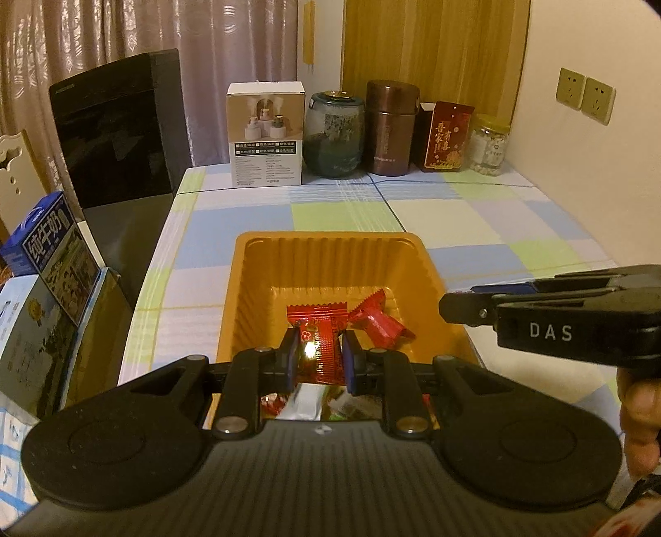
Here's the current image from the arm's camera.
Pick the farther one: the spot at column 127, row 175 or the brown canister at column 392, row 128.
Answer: That would be the spot at column 127, row 175.
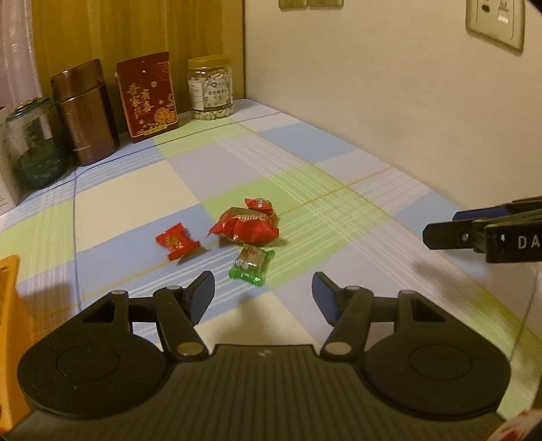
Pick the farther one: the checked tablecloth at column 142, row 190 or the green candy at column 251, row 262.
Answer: That would be the checked tablecloth.
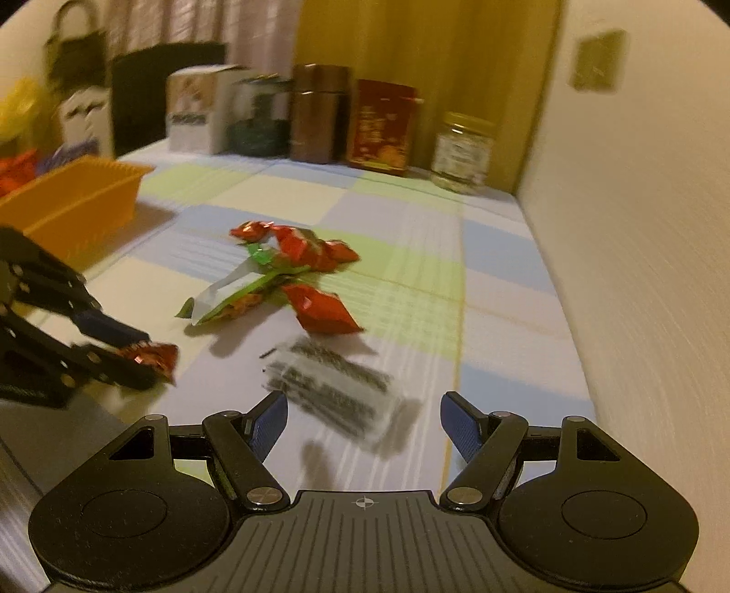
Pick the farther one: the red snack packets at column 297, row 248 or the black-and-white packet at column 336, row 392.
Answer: That would be the red snack packets.
